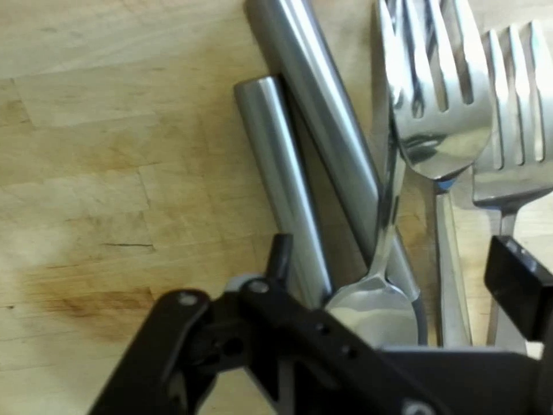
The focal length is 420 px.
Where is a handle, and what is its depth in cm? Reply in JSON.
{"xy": [260, 100], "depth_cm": 17.2}
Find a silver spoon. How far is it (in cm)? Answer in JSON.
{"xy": [370, 306], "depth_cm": 19.9}
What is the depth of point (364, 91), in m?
0.190
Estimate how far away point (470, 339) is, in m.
0.255
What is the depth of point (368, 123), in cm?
19.6
